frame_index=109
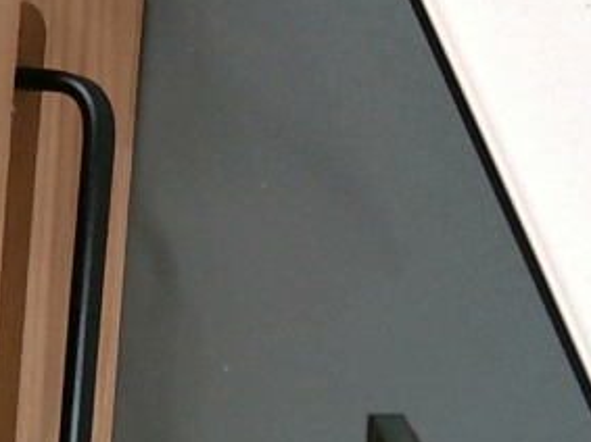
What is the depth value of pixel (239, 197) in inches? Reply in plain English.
Estimated at 14.9 inches.
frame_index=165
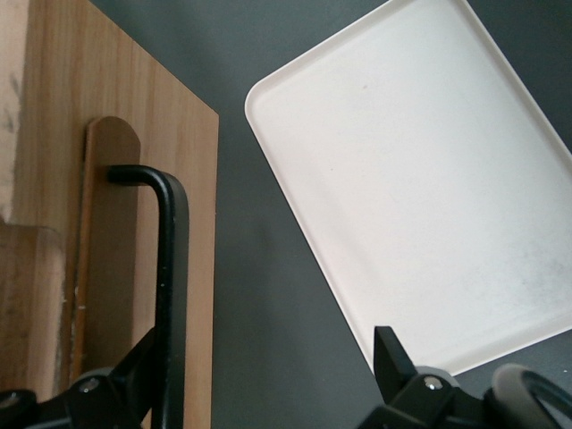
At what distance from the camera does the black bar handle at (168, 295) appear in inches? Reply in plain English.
Somewhere near 4.9 inches.
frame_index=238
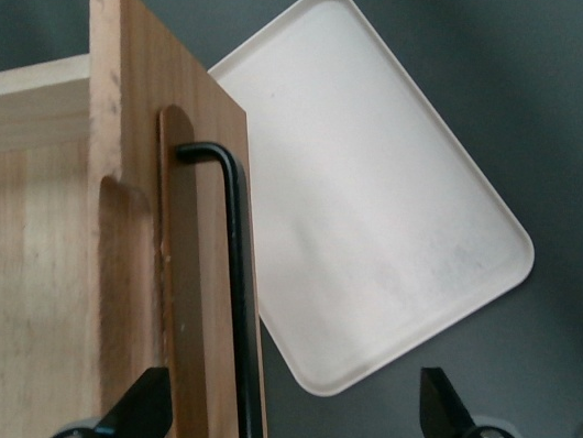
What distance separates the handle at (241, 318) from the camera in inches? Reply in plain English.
7.0 inches, roughly.
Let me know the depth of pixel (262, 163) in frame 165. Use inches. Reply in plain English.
That's 16.4 inches.
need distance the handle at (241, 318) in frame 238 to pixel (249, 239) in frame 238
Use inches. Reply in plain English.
About 1.3 inches.
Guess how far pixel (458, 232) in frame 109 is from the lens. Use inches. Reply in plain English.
Somewhere near 14.4 inches.
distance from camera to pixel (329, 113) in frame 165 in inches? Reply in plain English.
About 15.8 inches.
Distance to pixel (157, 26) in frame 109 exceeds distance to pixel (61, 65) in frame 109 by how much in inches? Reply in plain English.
I'd say 3.6 inches.
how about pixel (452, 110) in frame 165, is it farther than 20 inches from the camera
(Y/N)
N
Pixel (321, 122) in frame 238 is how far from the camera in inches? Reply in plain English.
Depth: 18.5 inches.
